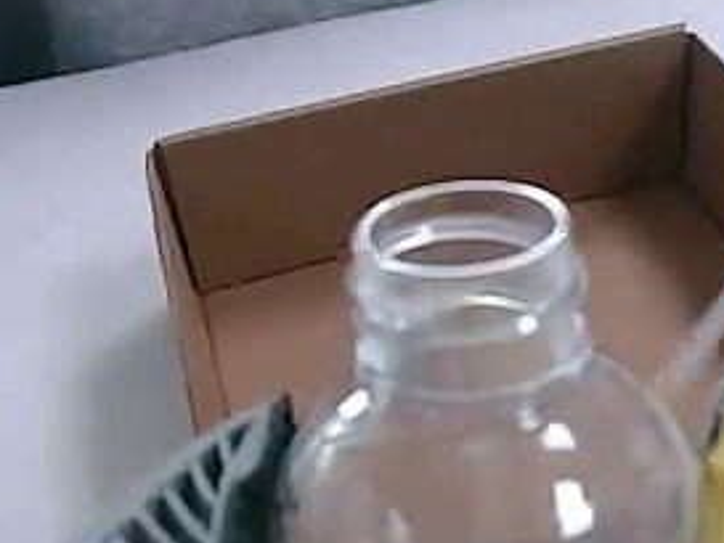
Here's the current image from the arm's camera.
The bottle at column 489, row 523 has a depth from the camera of 0.106 m.
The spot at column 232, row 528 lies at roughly 0.109 m from the camera.
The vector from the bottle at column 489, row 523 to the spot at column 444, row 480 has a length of 0.005 m.
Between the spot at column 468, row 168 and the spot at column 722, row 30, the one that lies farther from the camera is the spot at column 722, row 30.
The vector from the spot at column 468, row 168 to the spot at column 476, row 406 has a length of 0.227 m.
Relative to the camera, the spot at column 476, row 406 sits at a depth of 0.108 m.
